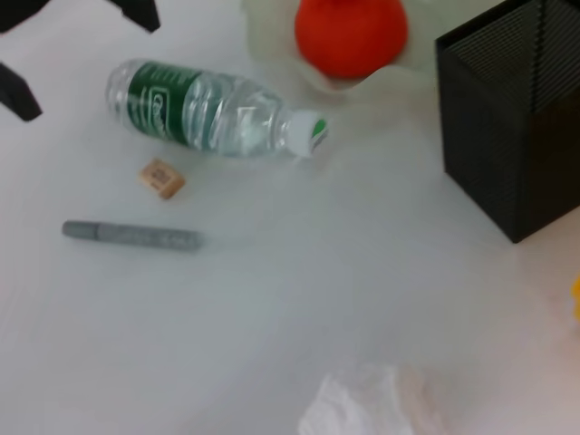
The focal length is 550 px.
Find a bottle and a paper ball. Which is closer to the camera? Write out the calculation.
Bottle: pixel (204, 108), depth ≈ 38.5 cm
Paper ball: pixel (362, 403), depth ≈ 30.0 cm
Depths: 30.0 < 38.5
Answer: paper ball
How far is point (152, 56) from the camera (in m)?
0.52
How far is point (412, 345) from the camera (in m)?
0.31
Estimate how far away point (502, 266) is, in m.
0.32
